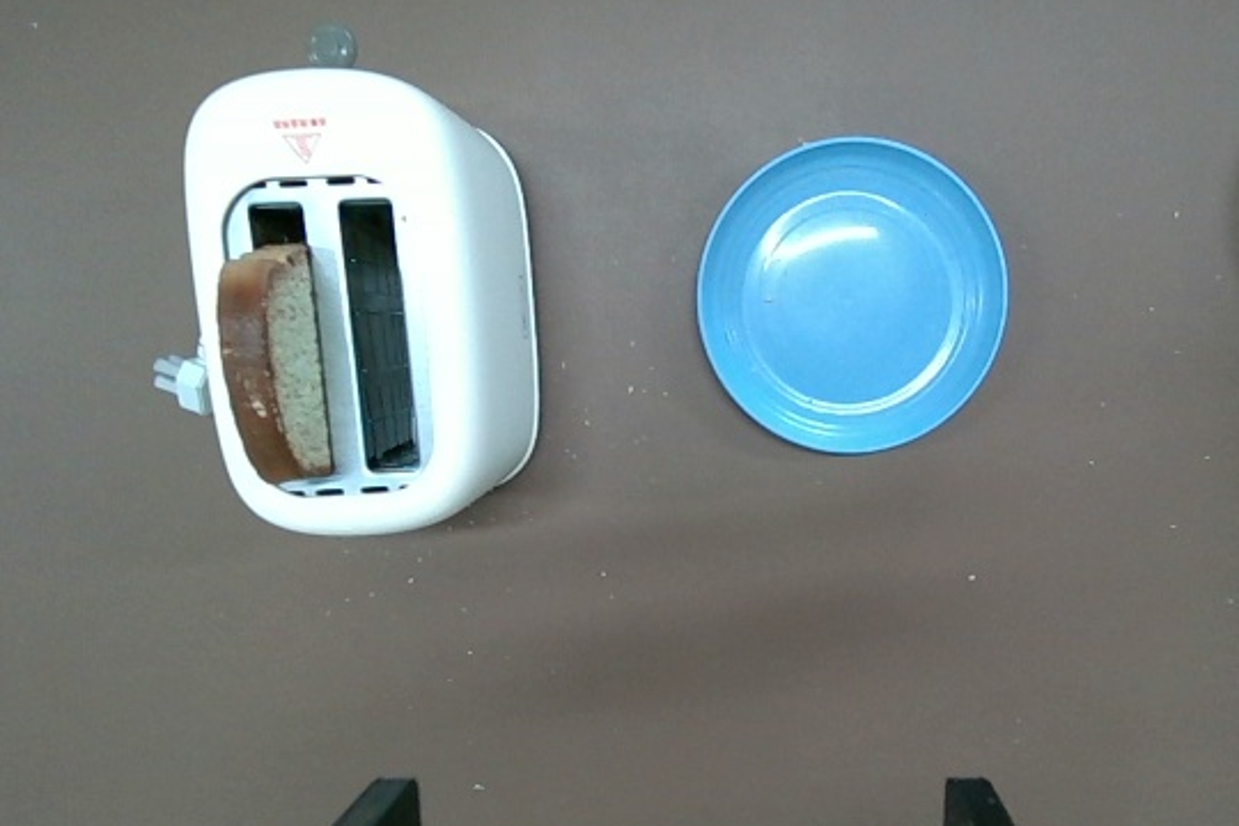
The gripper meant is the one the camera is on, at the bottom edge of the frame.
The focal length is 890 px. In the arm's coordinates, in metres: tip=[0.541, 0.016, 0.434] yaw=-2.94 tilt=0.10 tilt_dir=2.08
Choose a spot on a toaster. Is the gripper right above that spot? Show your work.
Toaster: at (338, 164)
Going straight down, the gripper lands at: (706, 432)
Error right in the image ~ -0.164 m
Error up in the image ~ 0.155 m
Image right, in the arm's axes = (cos(yaw), sin(yaw)) = (cos(-2.94), sin(-2.94)) = (-0.980, -0.200)
Image up, in the arm's axes = (-sin(yaw), cos(yaw)) = (0.200, -0.980)
Move = error right * image right + error up * image up = -0.164 * (-0.980, -0.200) + 0.155 * (0.200, -0.980) = (0.192, -0.119) m
Goal = tip + move = (0.541, 0.016) + (0.192, -0.119) = (0.733, -0.103) m
Length of the move = sqrt(0.192**2 + (-0.119)**2) = 0.226 m
Lined up (within 0.02 m)? 0.226 >= 0.02, so no
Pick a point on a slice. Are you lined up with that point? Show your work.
Slice: at (267, 297)
Going straight down, the gripper lands at: (706, 432)
Error right in the image ~ -0.180 m
Error up in the image ~ 0.095 m
Image right, in the arm's axes = (cos(yaw), sin(yaw)) = (cos(-2.94), sin(-2.94)) = (-0.980, -0.200)
Image up, in the arm's axes = (-sin(yaw), cos(yaw)) = (0.200, -0.980)
Move = error right * image right + error up * image up = -0.180 * (-0.980, -0.200) + 0.095 * (0.200, -0.980) = (0.195, -0.057) m
Goal = tip + move = (0.541, 0.016) + (0.195, -0.057) = (0.736, -0.041) m
Length of the move = sqrt(0.195**2 + (-0.057)**2) = 0.203 m
Lined up (within 0.02 m)? 0.203 >= 0.02, so no
